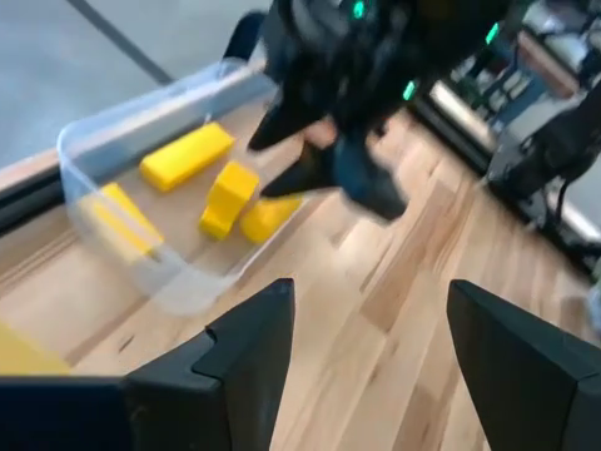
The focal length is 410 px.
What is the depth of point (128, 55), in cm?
159.7
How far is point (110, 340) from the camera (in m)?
0.27
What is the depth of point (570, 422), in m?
0.06
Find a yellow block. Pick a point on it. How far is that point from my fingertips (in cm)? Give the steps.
Where the fingertips would meet: pixel (379, 300), depth: about 11.0 cm
Yellow block: pixel (182, 158), depth: about 35.0 cm
Forward = object depth - fingertip depth = 35.0 - 11.0 = 24.0 cm
Right of the fingertips: about -14.8 cm
Down from the fingertips: about -8.0 cm
Distance = sqrt(forward^2 + right^2 + down^2) = sqrt(24.0^2 + (-14.8)^2 + (-8.0)^2) = 29.3 cm
